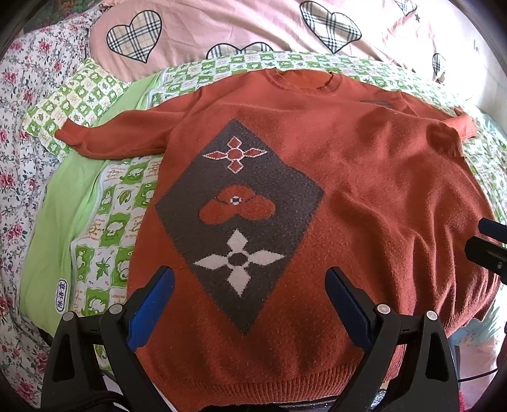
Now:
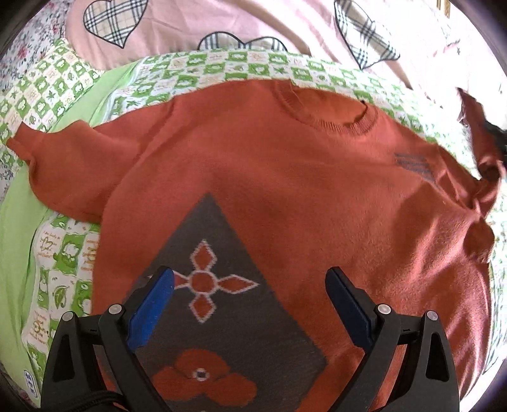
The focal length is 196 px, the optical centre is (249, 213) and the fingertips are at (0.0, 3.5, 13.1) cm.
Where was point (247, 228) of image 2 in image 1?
[259, 130]
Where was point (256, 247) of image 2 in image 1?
[265, 137]
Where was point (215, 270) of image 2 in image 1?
[242, 147]
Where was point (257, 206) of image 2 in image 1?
[263, 120]
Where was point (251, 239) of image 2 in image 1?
[262, 134]
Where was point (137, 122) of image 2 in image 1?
[177, 104]
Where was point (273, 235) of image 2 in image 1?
[274, 132]
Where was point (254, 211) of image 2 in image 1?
[262, 123]
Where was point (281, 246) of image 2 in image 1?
[281, 137]
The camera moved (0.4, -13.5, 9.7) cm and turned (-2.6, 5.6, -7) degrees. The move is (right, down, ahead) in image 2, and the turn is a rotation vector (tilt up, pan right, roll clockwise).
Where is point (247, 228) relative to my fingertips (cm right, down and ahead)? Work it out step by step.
Same point in image 1: (259, 130)
Lens distortion: too large to triangulate
Estimated depth ~ 14.4 cm
Right of the camera = (x - centre x) * depth / focal length = (247 - 249) * 14.4 / 196 = -0.1 cm
Down from the camera = (y - centre y) * depth / focal length = (228 - 213) * 14.4 / 196 = 1.1 cm
From the fingertips = (right, down, depth) - fingertips = (-0.1, 1.1, 14.4) - (0.0, 3.5, 13.1) = (-0.1, -2.4, 1.3) cm
Is that point where the fingertips would close? no
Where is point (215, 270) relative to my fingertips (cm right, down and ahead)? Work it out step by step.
Same point in image 1: (242, 147)
Lens distortion: small
With the camera's turn undone = (242, 147) rotated by (2.6, -5.6, 7) degrees = (231, 135)
Shift in y = 135 - 270 = -135 px
Pixels from centre = 135 - 213 = -78 px
Depth = (focal length * move down - pixels from centre * move ahead) / shift = (196 * (-13.5) - (-78) * 9.7) / (-135) = (-2646 - (-756.6)) / (-135) = -1889.4 / (-135) = 14.0 cm
Right of the camera = (x - centre x) * depth / focal length = (215 - 249) * 14.0 / 196 = -2.4 cm
Down from the camera = (y - centre y) * depth / focal length = (270 - 213) * 14.0 / 196 = 4.1 cm
From the fingertips = (right, down, depth) - fingertips = (-2.4, 4.1, 14.0) - (0.0, 3.5, 13.1) = (-2.4, 0.6, 0.9) cm
Is that point where the fingertips would close? maybe
